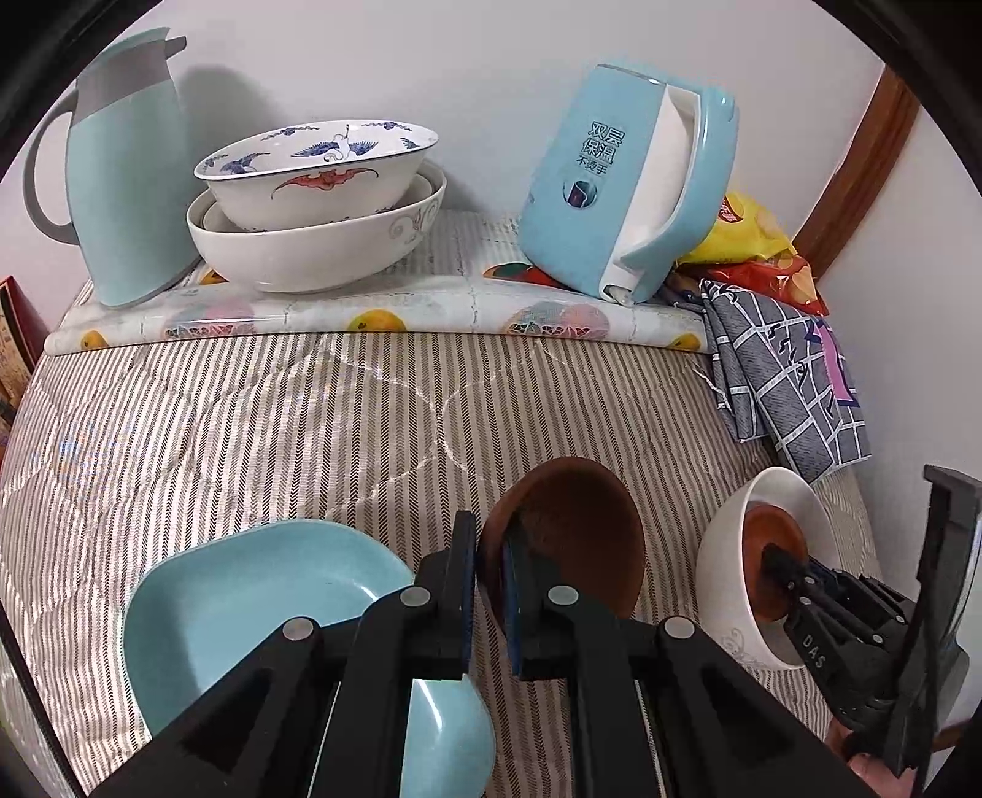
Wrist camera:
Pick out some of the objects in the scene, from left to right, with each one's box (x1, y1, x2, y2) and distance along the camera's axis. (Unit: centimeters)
- white bowl: [187, 162, 446, 293], 18.5 cm
- white bowl: [194, 120, 438, 231], 15.2 cm
- light blue electric kettle: [519, 63, 738, 304], 20.6 cm
- yellow snack bag: [677, 191, 797, 264], 30.0 cm
- red snack bag: [679, 250, 829, 316], 29.4 cm
- gray checkered cloth: [695, 281, 871, 484], 22.6 cm
- white bowl: [696, 467, 841, 670], 13.9 cm

